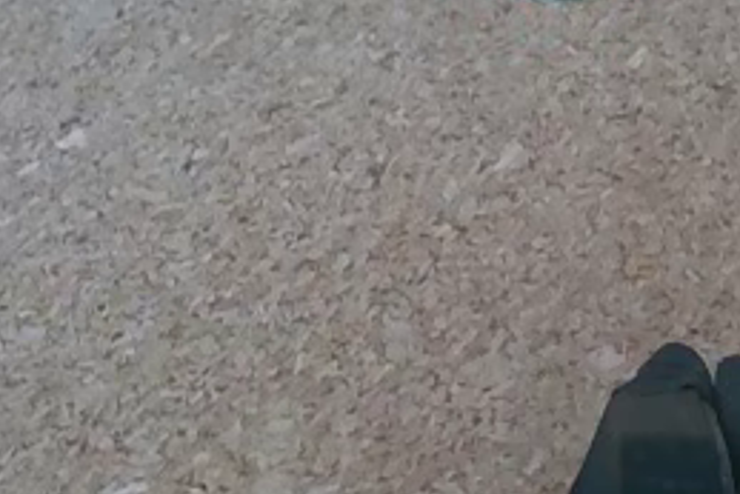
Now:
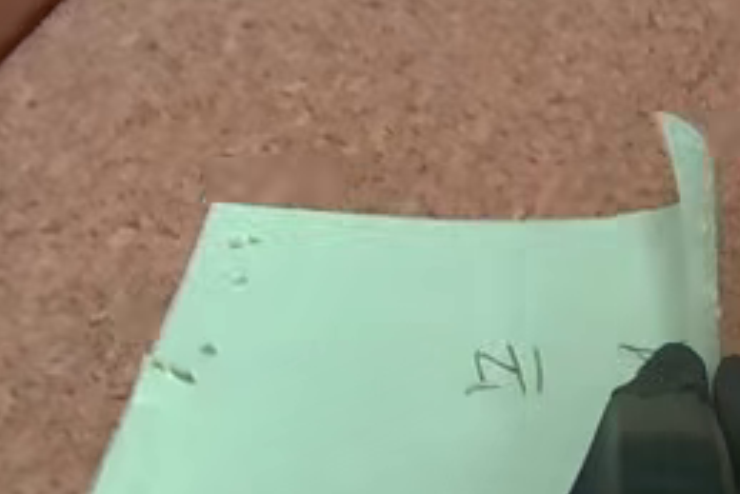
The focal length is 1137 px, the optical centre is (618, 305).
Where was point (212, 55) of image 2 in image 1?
out of view
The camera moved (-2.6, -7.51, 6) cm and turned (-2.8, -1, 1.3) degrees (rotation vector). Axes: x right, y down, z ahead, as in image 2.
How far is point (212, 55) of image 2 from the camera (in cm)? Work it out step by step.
Same point in image 1: out of view, so can't triangulate
Depth by eye ~ 16.4 cm
